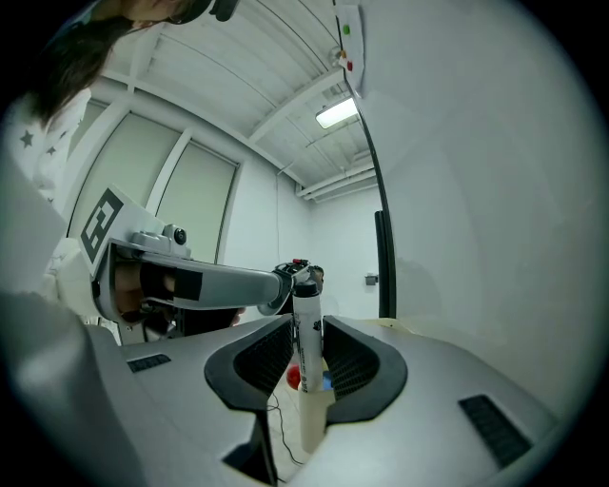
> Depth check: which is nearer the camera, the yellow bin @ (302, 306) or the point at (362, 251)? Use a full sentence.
There isn't a yellow bin in this view.
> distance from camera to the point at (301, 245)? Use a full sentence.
The camera is separated from the point at (301, 245) by 8.2 feet.
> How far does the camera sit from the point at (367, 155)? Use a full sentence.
Relative to the camera, the point at (367, 155) sits at a depth of 6.2 feet.
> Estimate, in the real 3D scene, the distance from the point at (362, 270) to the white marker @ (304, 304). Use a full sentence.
The real-world distance between the point at (362, 270) and the white marker @ (304, 304) is approximately 7.2 feet.
